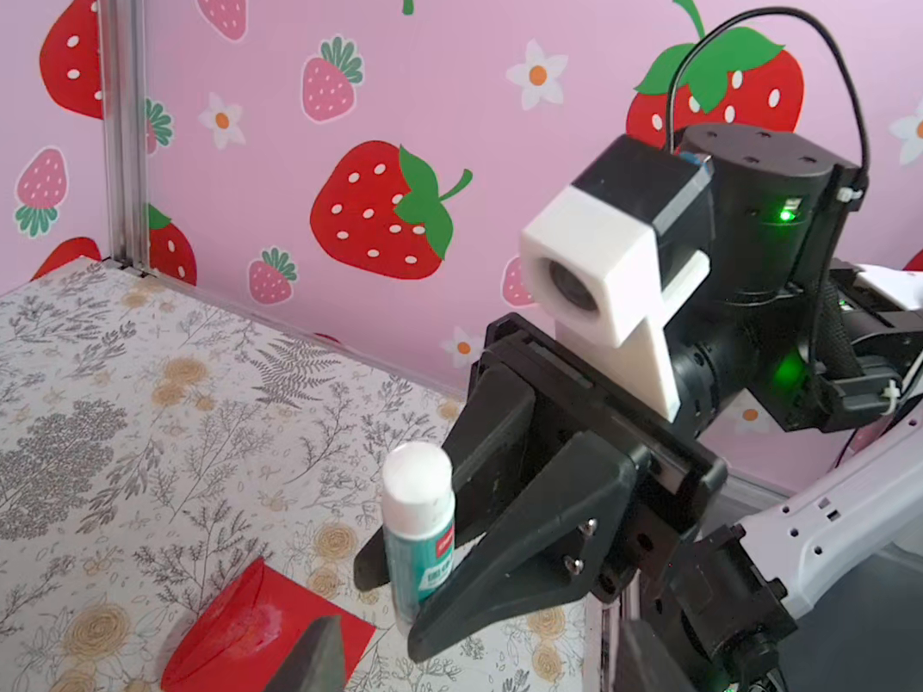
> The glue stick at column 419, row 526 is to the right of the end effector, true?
nope
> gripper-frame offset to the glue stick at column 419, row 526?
left by 0.019 m; down by 0.026 m; forward by 0.048 m
